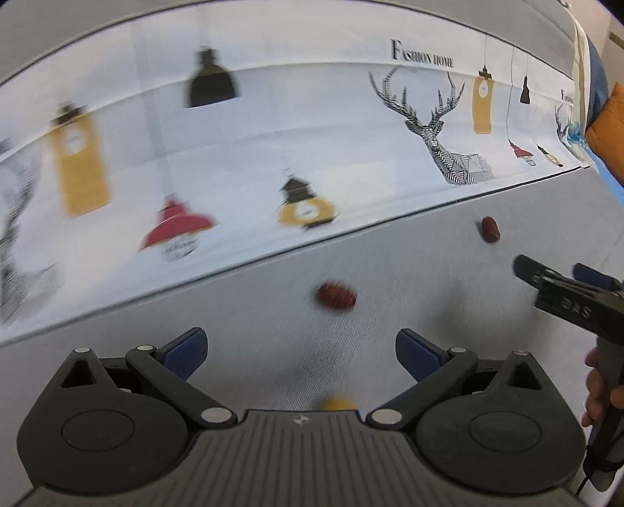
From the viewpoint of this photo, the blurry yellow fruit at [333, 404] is 0.188 meters away.
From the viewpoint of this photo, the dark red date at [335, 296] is 0.233 meters away.
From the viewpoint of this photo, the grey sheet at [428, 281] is 0.261 meters away.
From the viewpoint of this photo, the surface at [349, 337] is 0.228 meters away.
